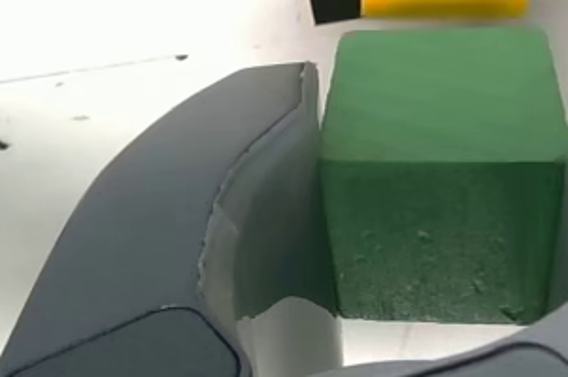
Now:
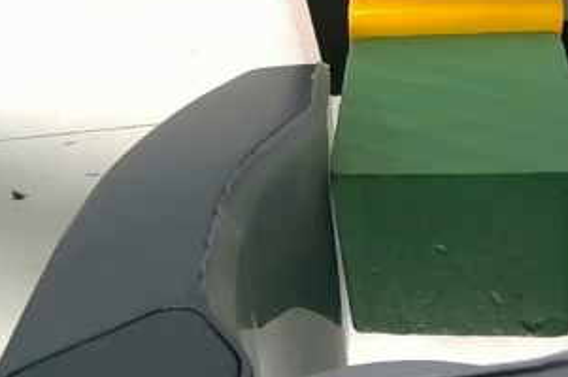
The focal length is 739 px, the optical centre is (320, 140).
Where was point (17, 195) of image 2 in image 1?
[1, 144]
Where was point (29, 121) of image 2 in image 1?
[19, 63]
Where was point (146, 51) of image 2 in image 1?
out of view
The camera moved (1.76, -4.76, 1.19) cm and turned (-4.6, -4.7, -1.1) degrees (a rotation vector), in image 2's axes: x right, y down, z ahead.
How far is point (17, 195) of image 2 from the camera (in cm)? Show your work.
Match in image 1: (1, 144)
Lens distortion: small
Corrected for the turn = (1, 144) rotated by (4.6, 4.7, 1.1) degrees = (70, 80)
Parallax in y = 80 - 195 = -115 px
Pixels from centre = 80 - 140 = -60 px
Depth = (focal length * move down - pixels from centre * move ahead) / parallax = (739 * (-4.76) - (-60) * 1.19) / (-115) = (-3517.64 - (-71.4)) / (-115) = -3446.24 / (-115) = 30.0 cm
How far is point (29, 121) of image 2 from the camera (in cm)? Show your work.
Match in image 1: (19, 63)
Lens distortion: small
Corrected for the turn = (19, 63) rotated by (4.6, 4.7, 1.1) degrees = (87, 0)
Parallax in y = 0 - 121 = -121 px
Pixels from centre = 0 - 140 = -140 px
Depth = (focal length * move down - pixels from centre * move ahead) / parallax = (739 * (-4.76) - (-140) * 1.19) / (-121) = (-3517.64 - (-166.6)) / (-121) = -3351.04 / (-121) = 27.7 cm
